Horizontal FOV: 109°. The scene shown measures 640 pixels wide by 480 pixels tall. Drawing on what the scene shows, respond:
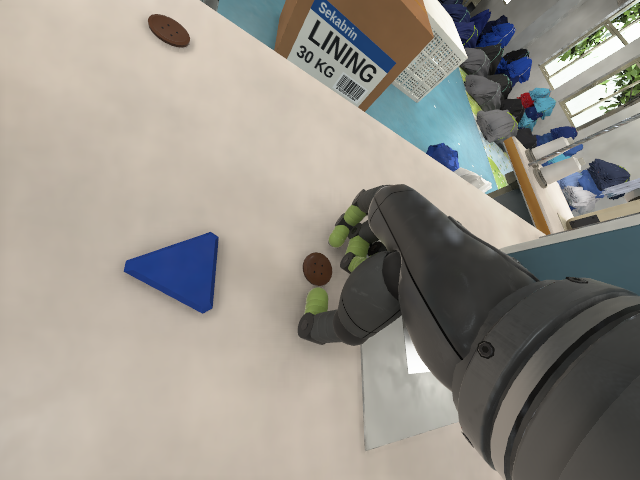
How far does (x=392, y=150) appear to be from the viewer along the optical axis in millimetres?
323

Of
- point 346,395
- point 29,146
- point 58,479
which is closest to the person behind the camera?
point 58,479

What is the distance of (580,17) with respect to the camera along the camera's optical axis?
5090 mm

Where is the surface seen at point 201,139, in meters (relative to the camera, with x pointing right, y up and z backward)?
(-0.088, 0.075, -0.169)

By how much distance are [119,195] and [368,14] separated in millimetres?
1624

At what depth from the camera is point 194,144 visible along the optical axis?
0.165 m

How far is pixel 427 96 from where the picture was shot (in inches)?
110.25

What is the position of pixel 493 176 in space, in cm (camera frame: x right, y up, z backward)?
(250.3, 91.6, -328.3)

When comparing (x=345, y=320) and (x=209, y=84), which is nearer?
(x=345, y=320)

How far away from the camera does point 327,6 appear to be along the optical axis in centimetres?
117.4

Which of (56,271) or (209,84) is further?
(209,84)

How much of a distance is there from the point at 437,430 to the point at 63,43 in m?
0.400

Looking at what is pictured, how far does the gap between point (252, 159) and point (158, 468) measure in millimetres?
193

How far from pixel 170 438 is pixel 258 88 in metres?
0.265

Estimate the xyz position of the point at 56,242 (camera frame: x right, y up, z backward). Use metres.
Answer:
(-0.129, -0.001, -0.111)

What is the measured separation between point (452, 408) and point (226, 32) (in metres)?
0.425

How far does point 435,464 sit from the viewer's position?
0.193 metres

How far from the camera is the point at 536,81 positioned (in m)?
5.534

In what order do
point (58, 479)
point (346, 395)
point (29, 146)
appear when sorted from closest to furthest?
1. point (58, 479)
2. point (29, 146)
3. point (346, 395)

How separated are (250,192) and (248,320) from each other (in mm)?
95

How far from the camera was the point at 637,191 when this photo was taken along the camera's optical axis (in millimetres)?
761

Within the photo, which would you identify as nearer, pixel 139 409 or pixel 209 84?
pixel 139 409

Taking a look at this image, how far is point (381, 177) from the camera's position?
286mm
